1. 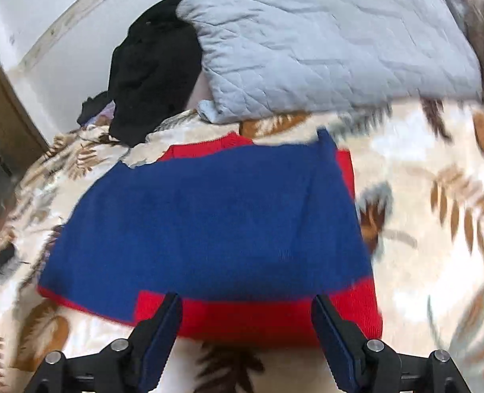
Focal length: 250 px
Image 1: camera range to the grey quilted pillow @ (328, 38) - 13.0 in.
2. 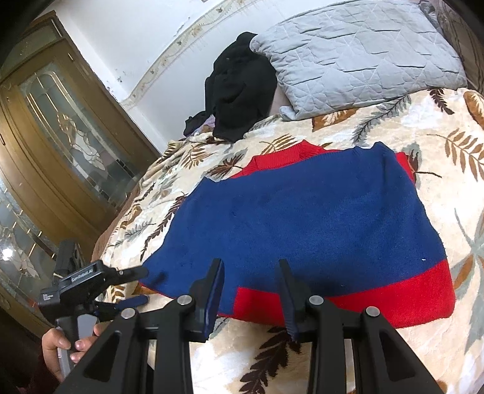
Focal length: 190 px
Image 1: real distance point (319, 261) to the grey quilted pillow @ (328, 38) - 14.2 in.
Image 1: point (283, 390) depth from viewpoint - 5.2 in.
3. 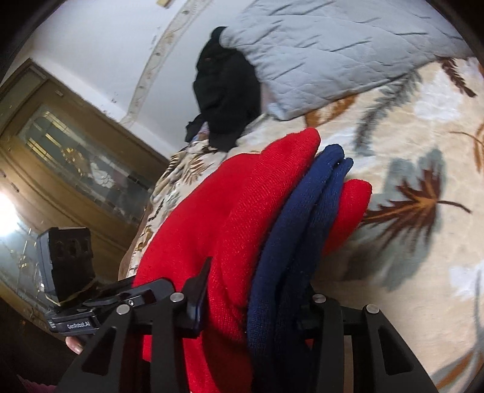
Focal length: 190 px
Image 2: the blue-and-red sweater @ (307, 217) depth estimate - 7.8 in.
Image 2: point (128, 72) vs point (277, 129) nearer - Point (277, 129).
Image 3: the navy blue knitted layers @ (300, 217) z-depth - 3.1 in.
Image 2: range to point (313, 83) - 14.4 in.
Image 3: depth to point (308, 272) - 3.0 in.
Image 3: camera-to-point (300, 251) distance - 3.1 in.
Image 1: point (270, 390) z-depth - 5.3 in.
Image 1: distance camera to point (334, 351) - 2.9 in.
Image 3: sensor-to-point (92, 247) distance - 35.4 in.
